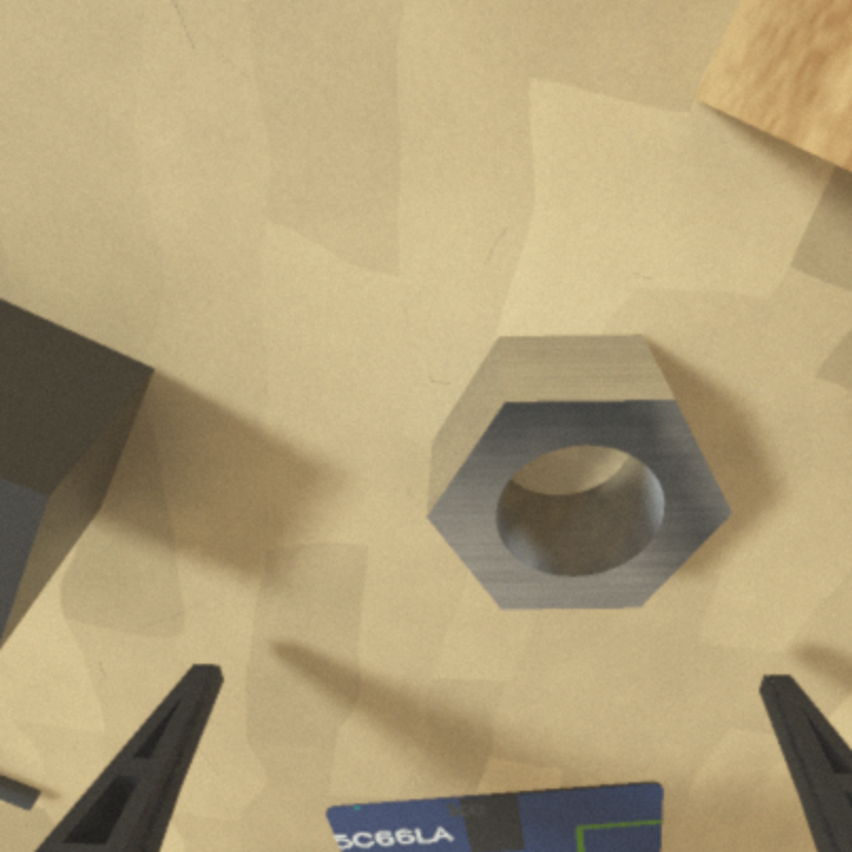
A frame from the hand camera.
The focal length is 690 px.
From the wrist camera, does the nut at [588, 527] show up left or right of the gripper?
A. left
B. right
B. right

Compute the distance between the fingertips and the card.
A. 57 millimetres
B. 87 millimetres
B. 87 millimetres

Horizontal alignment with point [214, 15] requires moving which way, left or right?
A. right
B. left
B. left

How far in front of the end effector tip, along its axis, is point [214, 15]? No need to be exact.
12 millimetres

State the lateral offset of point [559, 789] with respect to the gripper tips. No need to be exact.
18 millimetres to the right

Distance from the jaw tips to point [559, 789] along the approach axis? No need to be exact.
14 millimetres

